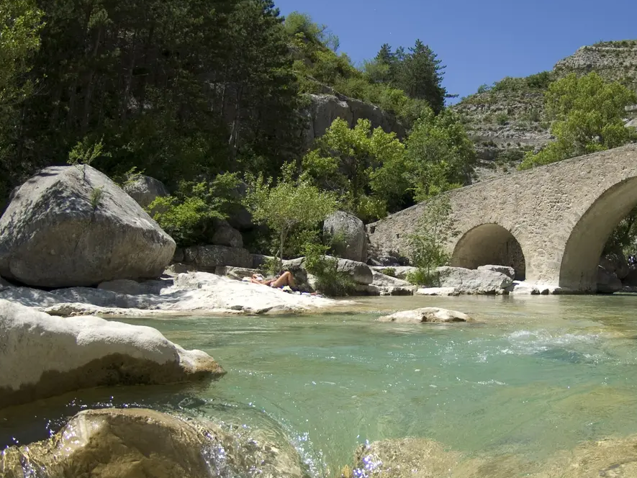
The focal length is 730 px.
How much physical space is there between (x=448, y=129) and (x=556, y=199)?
53.6ft

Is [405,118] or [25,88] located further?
[405,118]

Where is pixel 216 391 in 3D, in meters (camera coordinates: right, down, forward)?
(-0.67, 1.03, 5.02)

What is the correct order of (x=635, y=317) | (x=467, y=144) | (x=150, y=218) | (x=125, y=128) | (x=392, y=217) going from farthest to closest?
(x=467, y=144)
(x=392, y=217)
(x=125, y=128)
(x=150, y=218)
(x=635, y=317)

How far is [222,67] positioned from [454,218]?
10.0 m

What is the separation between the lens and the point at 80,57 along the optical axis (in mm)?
21795

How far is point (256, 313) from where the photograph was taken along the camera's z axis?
12370 mm

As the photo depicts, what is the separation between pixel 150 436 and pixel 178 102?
75.5 feet

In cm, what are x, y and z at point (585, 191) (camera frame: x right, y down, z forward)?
(834, -150, 2210)

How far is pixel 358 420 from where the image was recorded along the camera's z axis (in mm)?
4329

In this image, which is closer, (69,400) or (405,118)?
(69,400)

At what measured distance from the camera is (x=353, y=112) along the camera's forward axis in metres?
37.1

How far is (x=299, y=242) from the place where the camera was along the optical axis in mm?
21644

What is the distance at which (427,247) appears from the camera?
84.7 feet

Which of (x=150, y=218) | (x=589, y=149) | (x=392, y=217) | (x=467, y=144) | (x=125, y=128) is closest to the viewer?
(x=150, y=218)

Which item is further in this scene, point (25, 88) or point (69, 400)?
point (25, 88)

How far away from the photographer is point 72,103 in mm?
21957

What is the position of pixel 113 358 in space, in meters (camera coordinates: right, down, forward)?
(-1.29, 0.77, 4.92)

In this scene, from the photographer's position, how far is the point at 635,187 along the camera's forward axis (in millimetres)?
21762

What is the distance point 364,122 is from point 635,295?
16.0 meters

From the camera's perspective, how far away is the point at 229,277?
17135mm

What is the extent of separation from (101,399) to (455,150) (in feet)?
110

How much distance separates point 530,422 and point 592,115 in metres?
32.4
